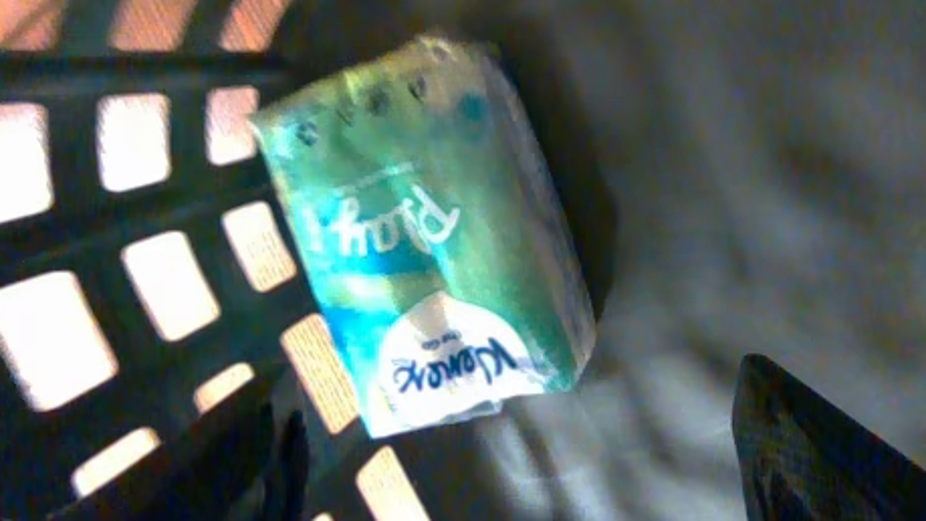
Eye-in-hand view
Q1. Hey, how wide's the green packet? Reply in plain English.
A1. To fit around the green packet, the fingers should spread 55 mm.

